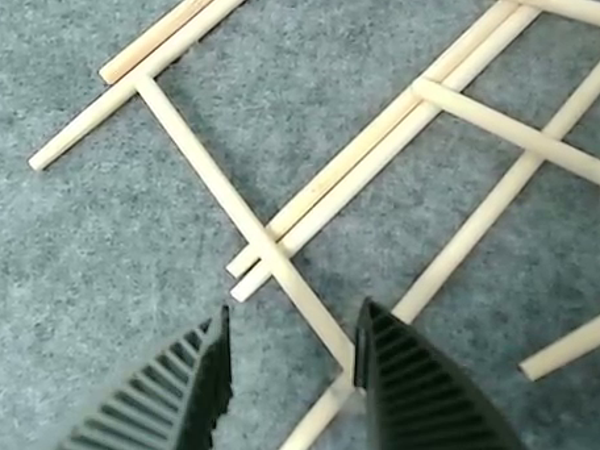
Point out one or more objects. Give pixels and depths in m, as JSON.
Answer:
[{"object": "loose chopsticks", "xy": [245, 226], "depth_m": 0.164}]

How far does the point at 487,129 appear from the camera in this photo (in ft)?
0.547

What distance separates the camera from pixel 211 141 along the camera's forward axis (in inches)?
6.97

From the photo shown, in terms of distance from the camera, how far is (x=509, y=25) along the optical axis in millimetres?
172

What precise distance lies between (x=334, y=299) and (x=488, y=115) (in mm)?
66

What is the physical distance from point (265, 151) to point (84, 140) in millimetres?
56

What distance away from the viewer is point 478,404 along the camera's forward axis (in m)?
0.096

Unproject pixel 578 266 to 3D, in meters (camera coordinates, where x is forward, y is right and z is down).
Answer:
(0.157, 0.072, 0.011)

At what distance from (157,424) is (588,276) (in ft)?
0.385

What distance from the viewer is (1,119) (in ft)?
0.611

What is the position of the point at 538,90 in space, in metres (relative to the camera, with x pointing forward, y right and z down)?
(0.169, 0.067, -0.038)

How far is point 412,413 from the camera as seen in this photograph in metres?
0.095

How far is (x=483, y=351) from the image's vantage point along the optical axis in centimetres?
15.5

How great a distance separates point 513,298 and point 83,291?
0.119 metres

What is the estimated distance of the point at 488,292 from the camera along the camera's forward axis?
158mm

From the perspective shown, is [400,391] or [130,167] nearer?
[400,391]
